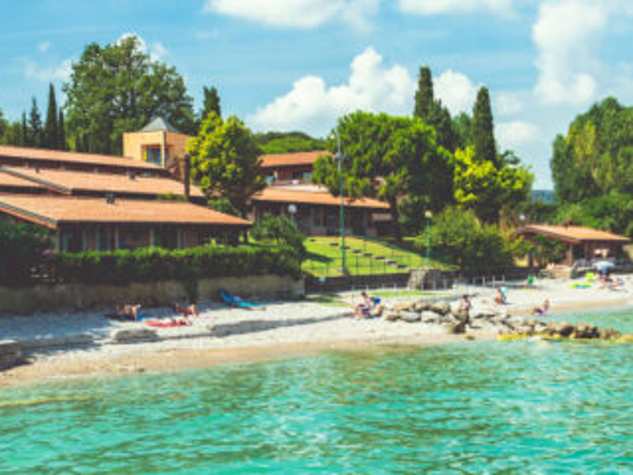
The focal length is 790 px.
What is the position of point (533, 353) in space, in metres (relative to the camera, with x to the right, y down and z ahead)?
(8.83, 4.82, 32.81)

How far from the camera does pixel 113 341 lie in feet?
101

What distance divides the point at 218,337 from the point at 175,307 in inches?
199

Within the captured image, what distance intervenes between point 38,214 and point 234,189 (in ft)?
74.8

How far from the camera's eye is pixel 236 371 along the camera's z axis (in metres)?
27.4

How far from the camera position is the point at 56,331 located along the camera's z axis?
30.7 m

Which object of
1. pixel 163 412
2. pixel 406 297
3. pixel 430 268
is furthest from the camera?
pixel 430 268

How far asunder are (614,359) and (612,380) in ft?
17.7

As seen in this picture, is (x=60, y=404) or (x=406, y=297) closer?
(x=60, y=404)

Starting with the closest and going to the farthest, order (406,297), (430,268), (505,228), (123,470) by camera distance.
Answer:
(123,470), (406,297), (430,268), (505,228)

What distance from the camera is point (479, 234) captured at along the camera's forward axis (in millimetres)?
65766

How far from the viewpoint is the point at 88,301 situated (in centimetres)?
3515

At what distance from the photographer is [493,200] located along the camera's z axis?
78535mm

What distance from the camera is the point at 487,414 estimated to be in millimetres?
20744

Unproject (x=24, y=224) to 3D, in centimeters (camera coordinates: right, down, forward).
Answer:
(-1364, -58, 3617)

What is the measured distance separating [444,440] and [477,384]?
7.67m

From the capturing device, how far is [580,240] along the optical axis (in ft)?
263

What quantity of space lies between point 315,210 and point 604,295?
2572 centimetres

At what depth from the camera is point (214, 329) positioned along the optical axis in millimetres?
34354

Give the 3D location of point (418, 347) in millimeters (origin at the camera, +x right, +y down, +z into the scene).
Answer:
(4384, 4833, 34409)

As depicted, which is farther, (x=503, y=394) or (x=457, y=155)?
(x=457, y=155)

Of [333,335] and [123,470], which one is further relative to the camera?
[333,335]

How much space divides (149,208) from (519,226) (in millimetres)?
46359
